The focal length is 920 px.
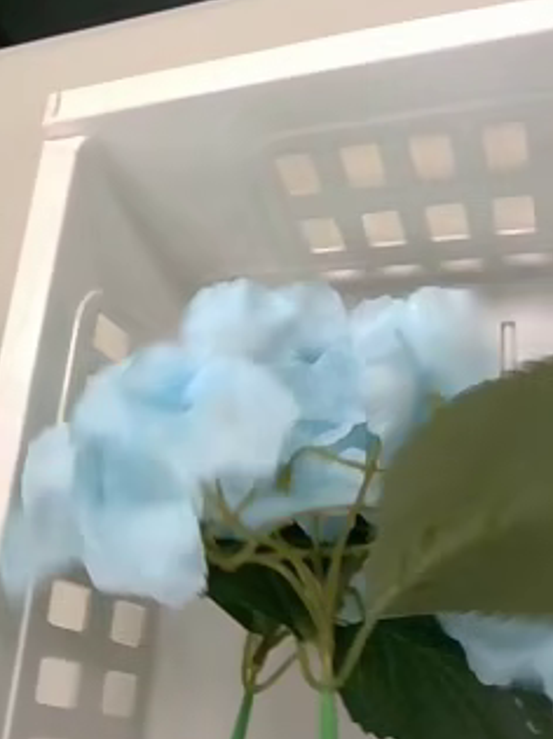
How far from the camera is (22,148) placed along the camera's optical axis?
0.513 metres

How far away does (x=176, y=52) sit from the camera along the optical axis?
19.76 inches

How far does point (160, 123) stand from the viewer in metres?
0.331

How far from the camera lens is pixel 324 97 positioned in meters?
0.315

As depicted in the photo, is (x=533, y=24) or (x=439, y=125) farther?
(x=439, y=125)

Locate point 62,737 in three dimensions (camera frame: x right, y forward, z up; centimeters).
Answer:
(-7.2, 30.4, -12.4)

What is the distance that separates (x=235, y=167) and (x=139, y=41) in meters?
0.209

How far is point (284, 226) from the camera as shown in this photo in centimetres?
37.9

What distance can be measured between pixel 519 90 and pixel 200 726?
252mm

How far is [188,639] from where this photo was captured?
1.187ft

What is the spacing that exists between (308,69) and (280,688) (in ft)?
0.727

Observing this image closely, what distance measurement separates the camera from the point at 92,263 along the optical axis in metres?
0.345

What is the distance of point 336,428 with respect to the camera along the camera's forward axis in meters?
0.257

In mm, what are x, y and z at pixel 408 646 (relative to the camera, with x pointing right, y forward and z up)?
(38, 278, -81)

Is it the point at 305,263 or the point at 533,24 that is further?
the point at 305,263

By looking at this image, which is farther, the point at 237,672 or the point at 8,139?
the point at 8,139

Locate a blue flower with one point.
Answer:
(251,439)
